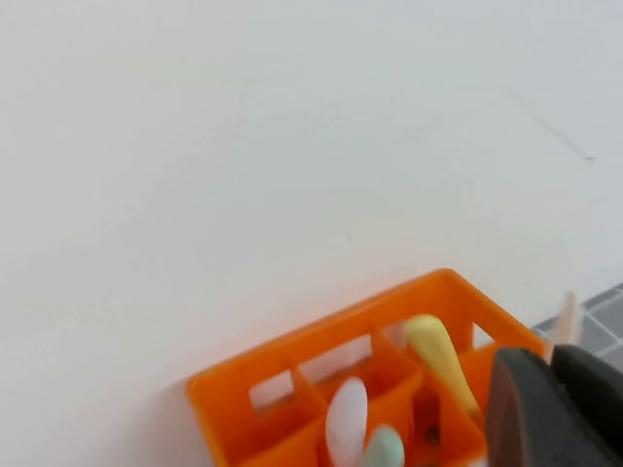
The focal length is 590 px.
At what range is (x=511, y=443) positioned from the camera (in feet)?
0.31

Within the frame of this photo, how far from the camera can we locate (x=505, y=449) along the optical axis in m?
0.10

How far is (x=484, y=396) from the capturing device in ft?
1.65

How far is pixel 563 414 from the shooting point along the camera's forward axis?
0.08 metres

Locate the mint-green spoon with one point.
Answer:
(385, 451)

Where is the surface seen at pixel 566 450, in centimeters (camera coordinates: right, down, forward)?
(3.3, 2.7, 7.5)

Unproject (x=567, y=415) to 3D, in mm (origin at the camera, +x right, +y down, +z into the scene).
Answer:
(37, 25, 84)

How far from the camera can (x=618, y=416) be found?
86 millimetres

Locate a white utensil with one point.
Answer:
[347,420]

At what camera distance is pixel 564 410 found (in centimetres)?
8.5

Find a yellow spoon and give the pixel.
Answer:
(439, 354)

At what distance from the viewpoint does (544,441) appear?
77 mm

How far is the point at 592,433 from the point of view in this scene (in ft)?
0.26

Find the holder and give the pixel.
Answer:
(243,404)
